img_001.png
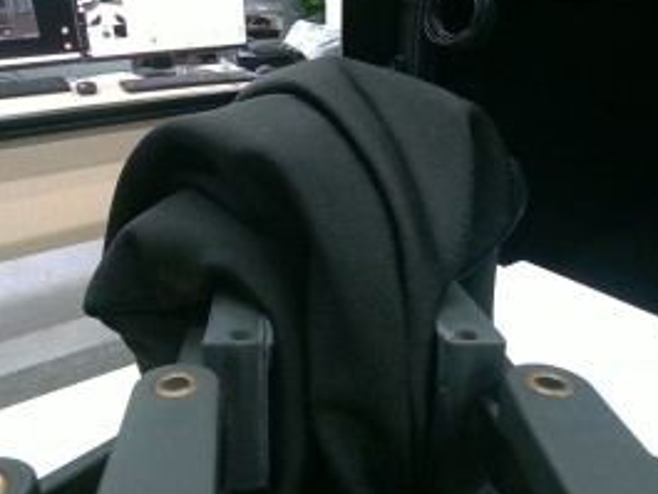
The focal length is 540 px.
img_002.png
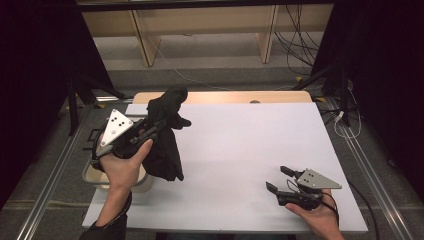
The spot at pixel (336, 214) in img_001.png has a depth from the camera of 8cm.
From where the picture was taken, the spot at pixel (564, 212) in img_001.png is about 125cm away.
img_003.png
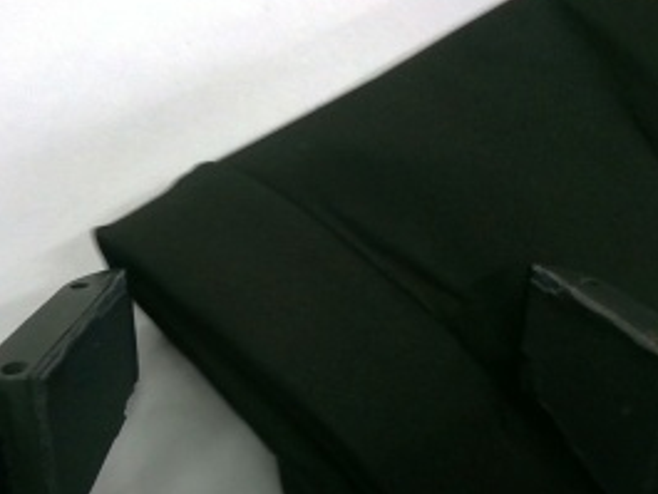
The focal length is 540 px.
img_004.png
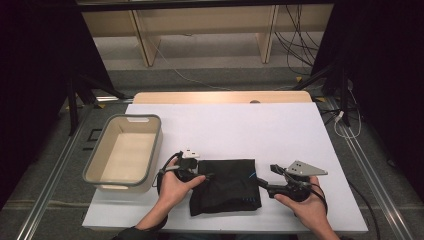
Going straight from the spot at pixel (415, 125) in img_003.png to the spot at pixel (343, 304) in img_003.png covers 5cm.
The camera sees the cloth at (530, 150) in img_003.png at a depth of 14cm.
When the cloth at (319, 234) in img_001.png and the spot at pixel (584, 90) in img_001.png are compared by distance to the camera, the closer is the cloth at (319, 234) in img_001.png.
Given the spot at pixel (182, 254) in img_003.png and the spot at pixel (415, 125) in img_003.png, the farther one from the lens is the spot at pixel (415, 125) in img_003.png.
